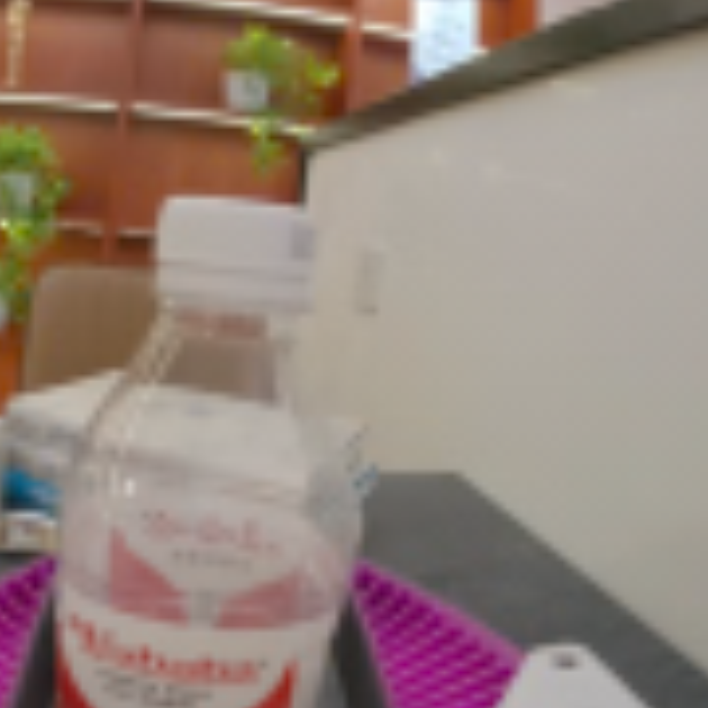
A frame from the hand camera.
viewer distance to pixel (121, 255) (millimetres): 2286
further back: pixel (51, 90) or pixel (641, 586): pixel (51, 90)
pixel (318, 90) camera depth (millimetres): 2294
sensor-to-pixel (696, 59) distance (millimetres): 397
